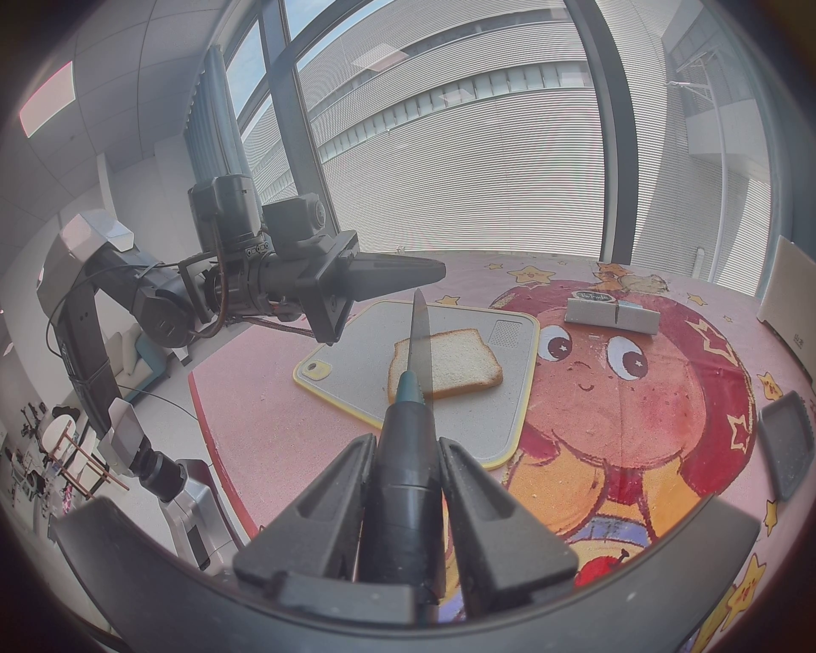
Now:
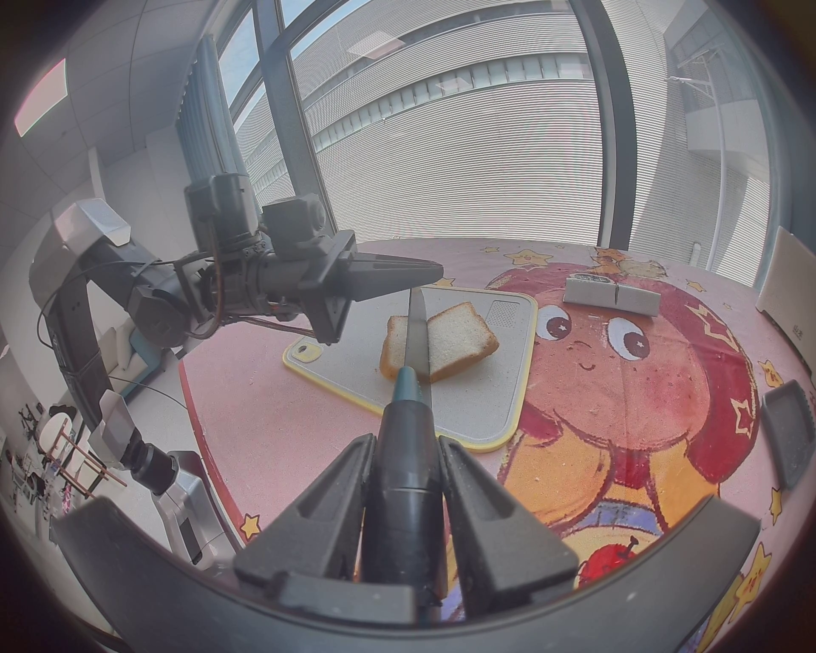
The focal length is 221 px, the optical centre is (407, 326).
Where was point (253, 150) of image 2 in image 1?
[260, 161]
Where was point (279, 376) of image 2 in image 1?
[289, 392]
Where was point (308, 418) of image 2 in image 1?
[319, 436]
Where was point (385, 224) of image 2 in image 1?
[390, 235]
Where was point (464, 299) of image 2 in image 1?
[470, 323]
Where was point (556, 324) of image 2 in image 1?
[557, 344]
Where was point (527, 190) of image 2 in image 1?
[530, 201]
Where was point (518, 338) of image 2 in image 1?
[520, 359]
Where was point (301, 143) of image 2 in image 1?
[307, 153]
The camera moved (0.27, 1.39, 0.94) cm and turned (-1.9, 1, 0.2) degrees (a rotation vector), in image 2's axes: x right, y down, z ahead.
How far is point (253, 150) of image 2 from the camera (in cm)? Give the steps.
In image 1: (260, 161)
Lens distortion: too large to triangulate
Estimated depth ≈ 124.5 cm
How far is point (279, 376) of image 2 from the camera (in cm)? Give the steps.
In image 1: (289, 392)
Lens distortion: too large to triangulate
Estimated depth ≈ 22.4 cm
